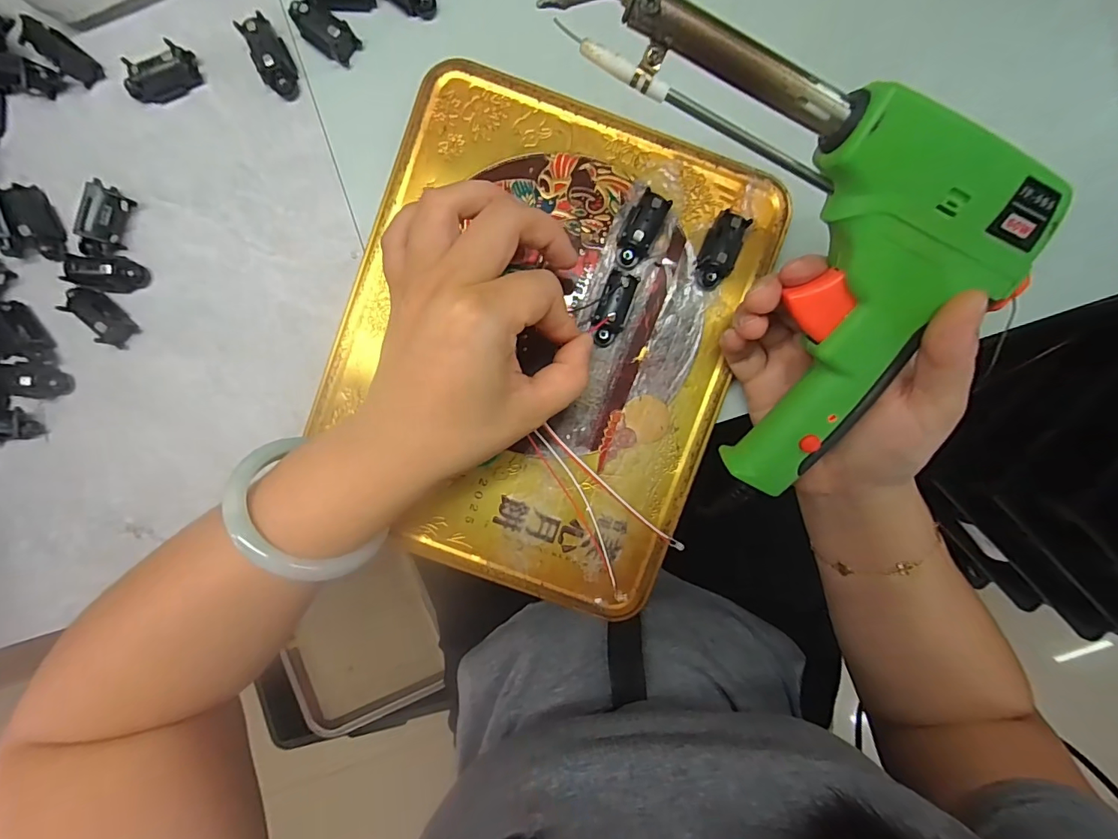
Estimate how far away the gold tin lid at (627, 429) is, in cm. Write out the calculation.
Endpoints: (610, 112), (440, 564)
True size: about 23.7 cm
Apparent size = sqrt((610 - 440)^2 + (564 - 112)^2) = 483 px
Focal length: about 480 px
Depth = focal length * true size / apparent size = 480 * 23.7 / 483 = 23.6 cm
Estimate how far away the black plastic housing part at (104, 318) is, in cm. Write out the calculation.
Endpoints: (67, 290), (128, 341)
True size: about 4.1 cm
Apparent size = sqrt((128 - 67)^2 + (341 - 290)^2) = 80 px
Depth = focal length * true size / apparent size = 480 * 4.1 / 80 = 24.6 cm
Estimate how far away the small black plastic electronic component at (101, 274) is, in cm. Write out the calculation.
Endpoints: (60, 276), (151, 279)
True size: about 4.6 cm
Apparent size = sqrt((151 - 60)^2 + (279 - 276)^2) = 91 px
Depth = focal length * true size / apparent size = 480 * 4.6 / 91 = 24.3 cm
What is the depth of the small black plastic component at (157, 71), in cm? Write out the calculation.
Endpoints: (125, 89), (196, 57)
True size: about 3.9 cm
Apparent size = sqrt((196 - 125)^2 + (89 - 57)^2) = 78 px
Depth = focal length * true size / apparent size = 480 * 3.9 / 78 = 24.0 cm
